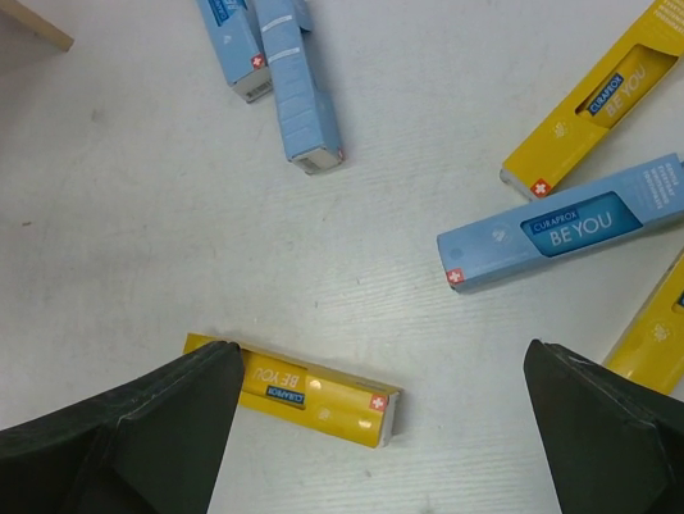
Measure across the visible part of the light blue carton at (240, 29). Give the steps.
True size ~ 4.2 cm
Endpoints: (211, 41), (258, 23)
Size in pixels = sqrt((258 - 211)**2 + (41 - 23)**2) = 50 px
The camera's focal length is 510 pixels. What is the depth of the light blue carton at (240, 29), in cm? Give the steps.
Depth = focal length * true size / size in pixels = 510 * 4.2 / 50 = 42.8 cm
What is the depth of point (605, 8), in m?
0.365
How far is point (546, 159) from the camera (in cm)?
32.5
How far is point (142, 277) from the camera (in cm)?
44.7
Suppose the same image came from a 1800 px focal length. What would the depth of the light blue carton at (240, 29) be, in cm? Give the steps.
Depth = focal length * true size / size in pixels = 1800 * 4.2 / 50 = 151.2 cm
